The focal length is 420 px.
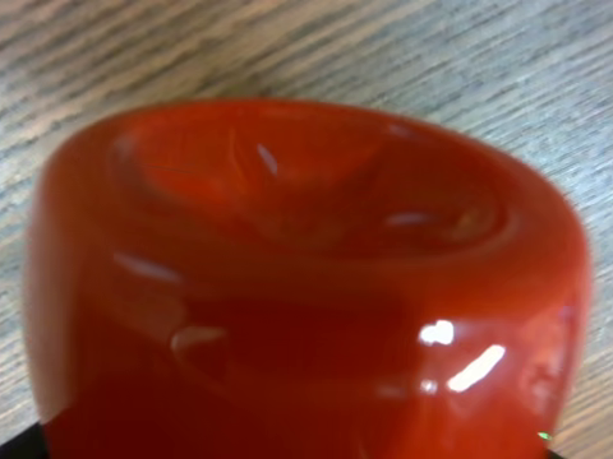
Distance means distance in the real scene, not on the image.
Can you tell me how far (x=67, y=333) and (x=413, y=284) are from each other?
70 millimetres

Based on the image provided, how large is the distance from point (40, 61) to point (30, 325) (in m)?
0.052

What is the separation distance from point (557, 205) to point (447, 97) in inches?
1.71

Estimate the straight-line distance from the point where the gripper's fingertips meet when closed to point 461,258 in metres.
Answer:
0.051

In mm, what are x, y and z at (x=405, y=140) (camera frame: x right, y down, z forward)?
(20, -18, 88)

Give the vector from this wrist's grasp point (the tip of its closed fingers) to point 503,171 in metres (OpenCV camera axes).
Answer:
(0.052, -0.048, 0.003)

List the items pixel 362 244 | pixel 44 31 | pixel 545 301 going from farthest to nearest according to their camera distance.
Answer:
pixel 545 301
pixel 362 244
pixel 44 31

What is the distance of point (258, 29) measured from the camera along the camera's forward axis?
7.1 cm

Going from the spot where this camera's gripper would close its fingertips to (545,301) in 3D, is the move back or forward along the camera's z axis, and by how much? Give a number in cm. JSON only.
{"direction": "forward", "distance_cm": 2.2}

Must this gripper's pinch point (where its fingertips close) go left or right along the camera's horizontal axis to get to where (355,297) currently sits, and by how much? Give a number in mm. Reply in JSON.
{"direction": "right", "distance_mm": 18}

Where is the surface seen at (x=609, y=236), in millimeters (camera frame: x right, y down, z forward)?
(80, 2, 116)

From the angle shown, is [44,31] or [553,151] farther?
[553,151]

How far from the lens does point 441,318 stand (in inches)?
3.65

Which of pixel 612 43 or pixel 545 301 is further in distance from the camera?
pixel 545 301

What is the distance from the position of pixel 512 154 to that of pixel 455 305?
3.6 centimetres

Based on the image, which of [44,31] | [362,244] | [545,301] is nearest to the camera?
[44,31]

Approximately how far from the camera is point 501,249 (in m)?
0.102

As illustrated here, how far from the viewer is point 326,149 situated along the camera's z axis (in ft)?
0.272

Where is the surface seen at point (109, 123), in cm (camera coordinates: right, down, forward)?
(-3.5, -1.9, 7.0)

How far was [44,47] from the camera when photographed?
0.207ft

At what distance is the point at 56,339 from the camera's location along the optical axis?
7.7 centimetres

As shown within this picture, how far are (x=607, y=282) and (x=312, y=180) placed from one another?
96mm

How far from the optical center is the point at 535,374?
0.422 feet

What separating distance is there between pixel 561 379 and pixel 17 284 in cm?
15.4

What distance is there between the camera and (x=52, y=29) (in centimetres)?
6.3

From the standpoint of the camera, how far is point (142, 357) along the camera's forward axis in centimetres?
7.3
